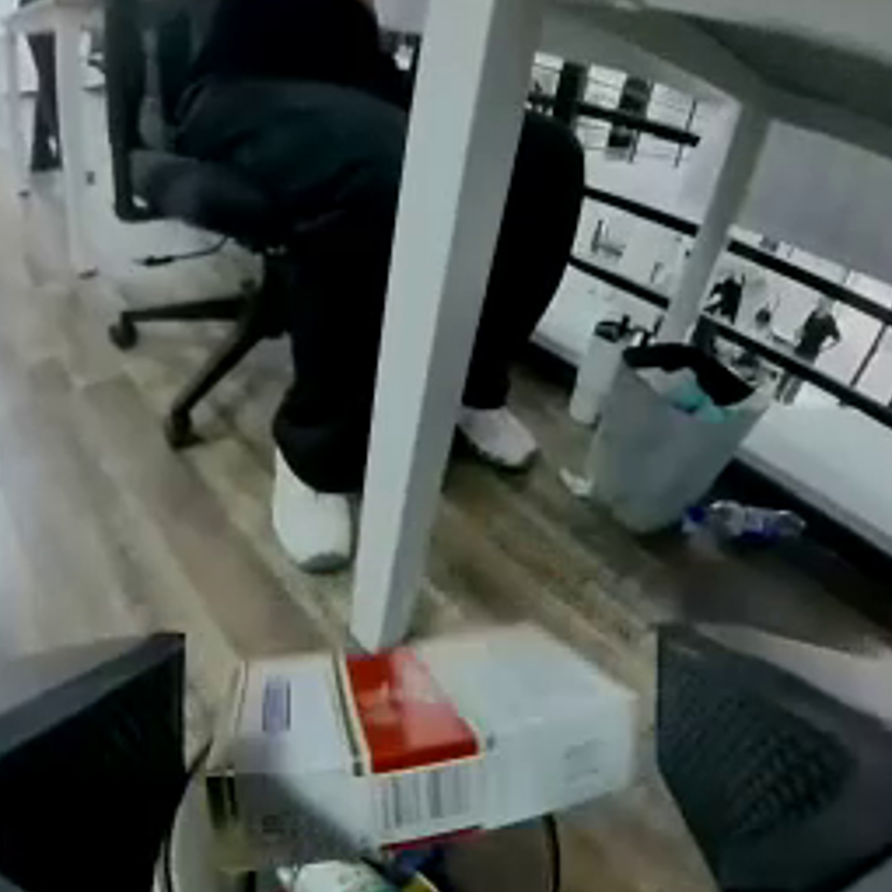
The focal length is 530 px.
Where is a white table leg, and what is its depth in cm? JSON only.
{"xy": [473, 78], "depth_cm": 26.7}
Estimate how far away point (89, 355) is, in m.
1.02
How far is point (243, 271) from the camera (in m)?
1.47
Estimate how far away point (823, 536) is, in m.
0.86
